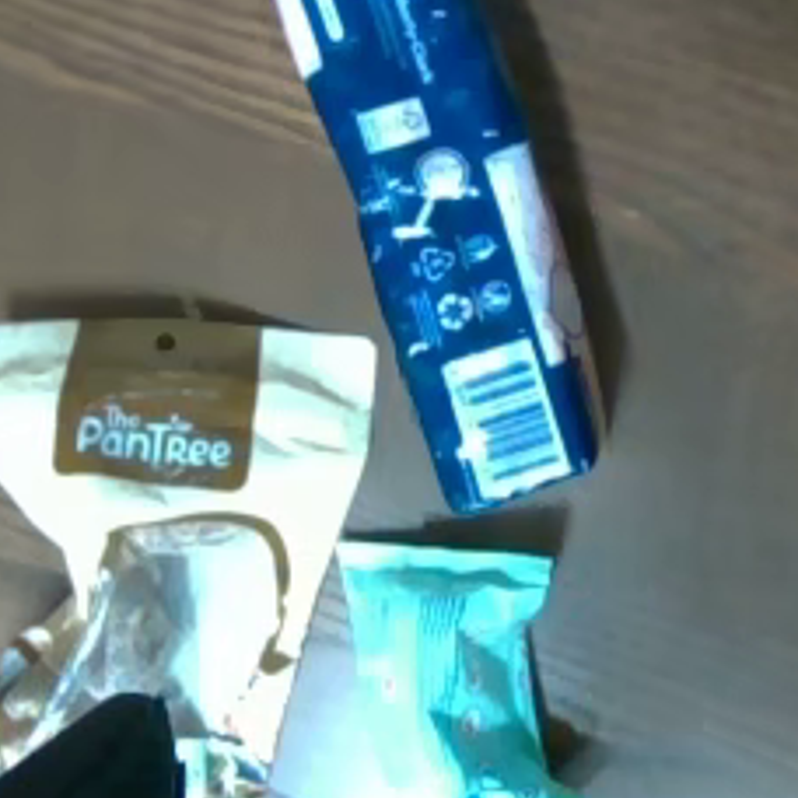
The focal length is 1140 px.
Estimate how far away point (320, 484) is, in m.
0.437
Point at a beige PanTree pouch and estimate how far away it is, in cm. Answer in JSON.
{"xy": [166, 435], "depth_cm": 41.4}
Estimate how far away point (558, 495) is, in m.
0.440
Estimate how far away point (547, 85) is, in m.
0.444
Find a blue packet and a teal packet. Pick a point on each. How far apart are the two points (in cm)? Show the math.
Blue packet: pixel (390, 40), depth ~ 38.0 cm
Teal packet: pixel (446, 603), depth ~ 40.3 cm
Gap in the image plane ~ 19.4 cm
Depth gap = 40.3 - 38.0 = 2.3 cm
Total distance = sqrt(gap in the image plane**2 + depth gap**2) = sqrt(19.4**2 + 2.3**2) = 19.5 cm
